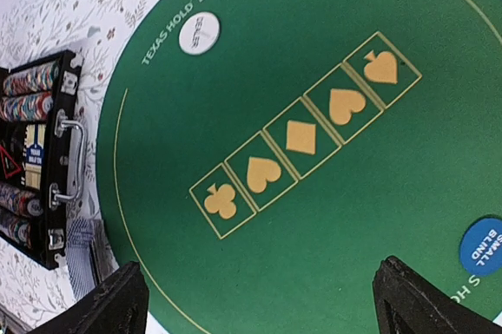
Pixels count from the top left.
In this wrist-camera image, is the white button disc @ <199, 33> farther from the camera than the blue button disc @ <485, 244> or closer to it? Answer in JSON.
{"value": "farther"}
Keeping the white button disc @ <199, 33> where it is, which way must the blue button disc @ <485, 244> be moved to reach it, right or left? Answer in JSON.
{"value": "left"}
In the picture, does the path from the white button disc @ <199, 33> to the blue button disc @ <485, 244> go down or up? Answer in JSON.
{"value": "down"}
